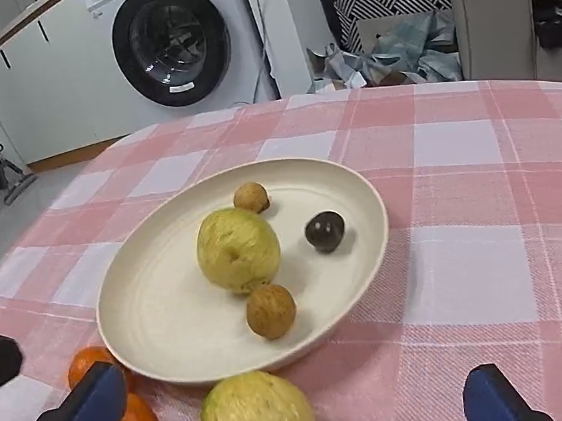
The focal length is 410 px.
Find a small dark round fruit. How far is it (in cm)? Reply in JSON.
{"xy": [326, 229], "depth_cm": 24.6}
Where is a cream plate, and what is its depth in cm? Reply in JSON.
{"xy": [170, 325], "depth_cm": 24.8}
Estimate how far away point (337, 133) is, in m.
0.380
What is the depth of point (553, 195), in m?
0.238
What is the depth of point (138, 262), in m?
0.293
